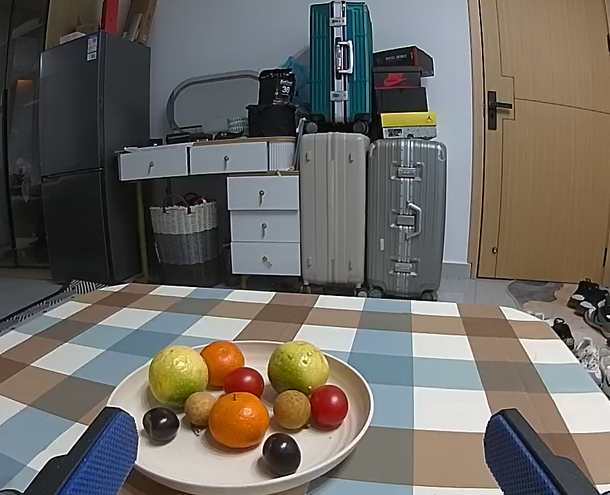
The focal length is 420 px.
The 3D distance between the spot at pixel (7, 92) and the spot at pixel (428, 35) comes to 2.7 m.
Subtracting the depth of the spot at pixel (294, 319) from that of the spot at pixel (379, 145) gives 1.3 m.
The spot at pixel (476, 444) has a depth from the camera of 0.3 m.
The spot at pixel (593, 230) sits 2.0 m from the camera.
The actual distance between the spot at pixel (18, 297) and the spot at pixel (476, 444) is close to 2.5 m.
The spot at pixel (294, 319) lies at a distance from the spot at pixel (379, 145) of about 1.4 m.
